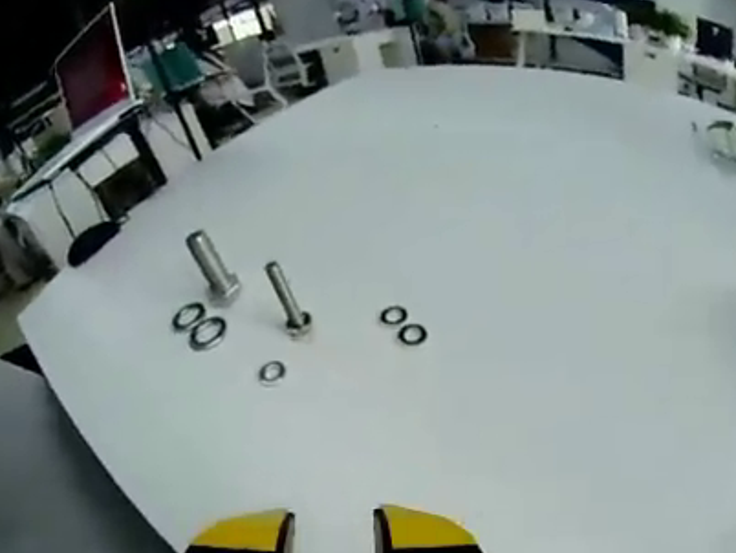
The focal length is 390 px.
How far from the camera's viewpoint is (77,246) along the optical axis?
1.694 feet

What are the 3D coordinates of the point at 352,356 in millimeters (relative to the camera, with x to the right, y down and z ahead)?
(-10, 51, 247)

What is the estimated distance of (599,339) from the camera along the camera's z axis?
8.49 inches

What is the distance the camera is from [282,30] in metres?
4.900

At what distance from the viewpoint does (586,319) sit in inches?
9.07

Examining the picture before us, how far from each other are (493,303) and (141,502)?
0.269m

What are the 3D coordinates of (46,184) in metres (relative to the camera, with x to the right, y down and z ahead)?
(-0.557, -0.197, 0.504)

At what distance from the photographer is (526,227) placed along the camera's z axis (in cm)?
31.9

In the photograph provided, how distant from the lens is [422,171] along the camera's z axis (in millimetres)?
441

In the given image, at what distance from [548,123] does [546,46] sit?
16.788 feet

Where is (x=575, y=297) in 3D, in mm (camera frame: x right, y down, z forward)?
(147, 9, 247)

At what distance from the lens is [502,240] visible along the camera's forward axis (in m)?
0.311

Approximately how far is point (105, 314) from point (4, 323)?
12.121 ft

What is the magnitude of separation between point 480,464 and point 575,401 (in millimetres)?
67

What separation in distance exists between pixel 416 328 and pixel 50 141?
392.9 centimetres

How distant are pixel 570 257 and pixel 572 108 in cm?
45.0

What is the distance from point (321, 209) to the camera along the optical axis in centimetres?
41.6

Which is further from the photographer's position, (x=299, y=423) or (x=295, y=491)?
(x=299, y=423)

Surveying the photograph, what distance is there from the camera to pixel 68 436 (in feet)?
0.864

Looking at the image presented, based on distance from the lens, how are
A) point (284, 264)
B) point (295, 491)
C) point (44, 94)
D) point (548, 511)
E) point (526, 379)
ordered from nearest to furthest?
point (548, 511) → point (295, 491) → point (526, 379) → point (284, 264) → point (44, 94)

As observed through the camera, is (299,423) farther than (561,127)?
No

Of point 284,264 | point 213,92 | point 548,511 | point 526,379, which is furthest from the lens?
point 213,92

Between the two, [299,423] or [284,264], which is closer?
[299,423]
